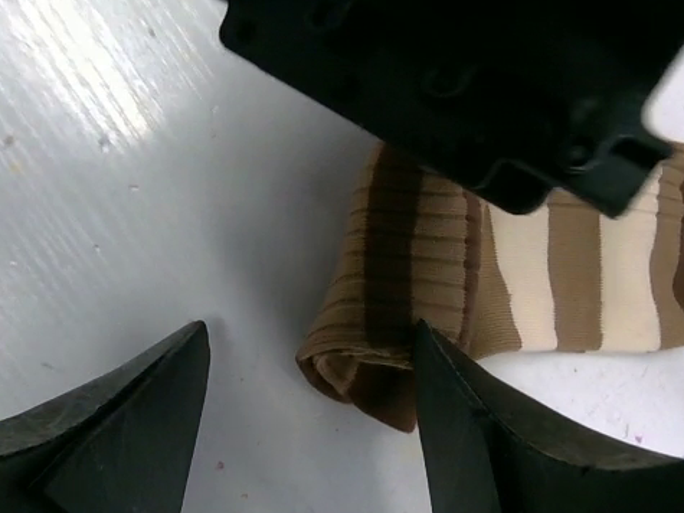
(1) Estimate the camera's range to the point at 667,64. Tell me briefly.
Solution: The point at 667,64 sits about 7.1 cm away.
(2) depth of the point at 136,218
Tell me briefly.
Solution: 15.9 cm or so.
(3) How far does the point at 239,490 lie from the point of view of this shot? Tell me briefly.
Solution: Around 16.4 cm.
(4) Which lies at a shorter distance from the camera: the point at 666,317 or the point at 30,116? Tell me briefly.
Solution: The point at 30,116, it seems.
